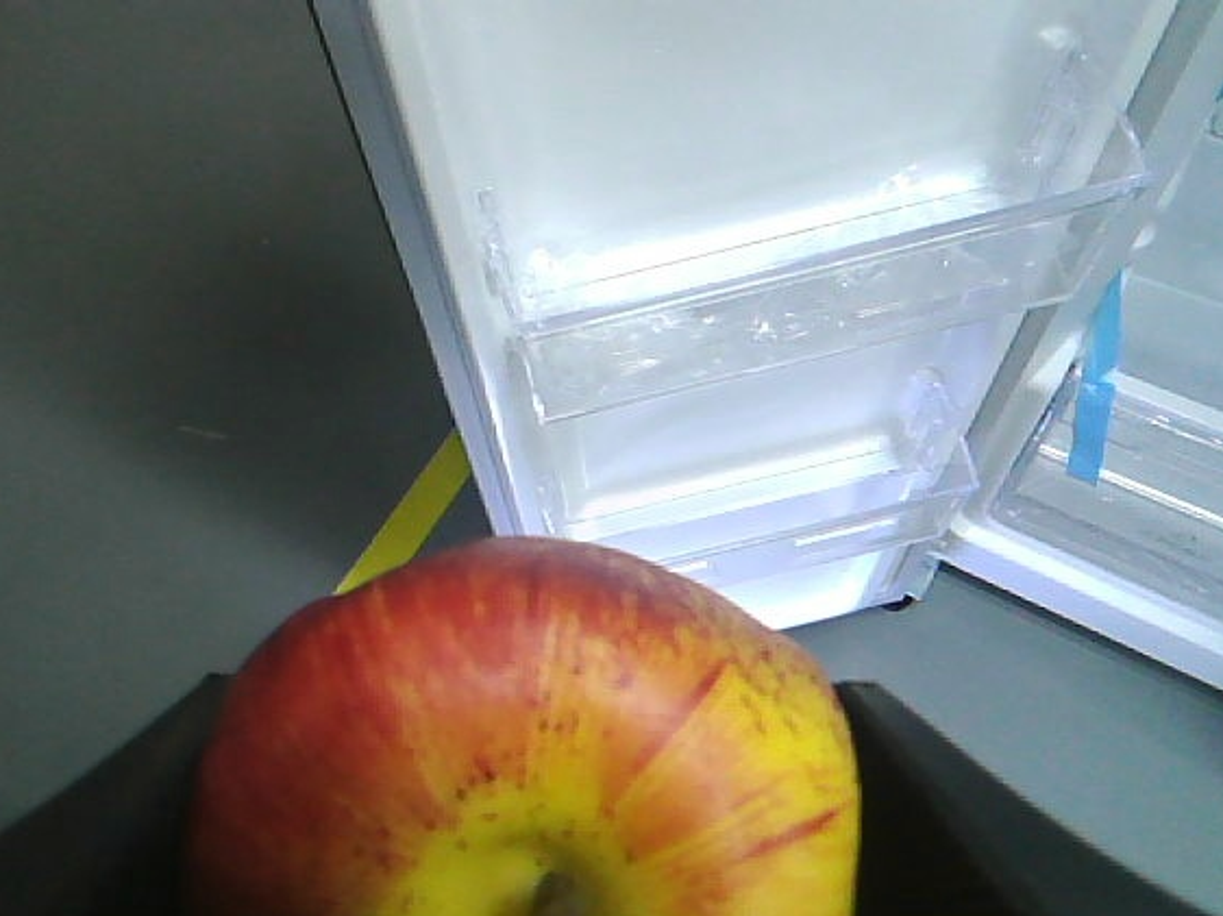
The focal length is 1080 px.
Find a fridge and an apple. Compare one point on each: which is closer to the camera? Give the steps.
Fridge: pixel (819, 303), depth ≈ 48.2 cm
Apple: pixel (523, 795), depth ≈ 9.2 cm
Compare the depths: 9.2 < 48.2
Closer: apple
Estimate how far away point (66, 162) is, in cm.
161.5
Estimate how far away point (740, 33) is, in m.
0.438
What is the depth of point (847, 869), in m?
0.099
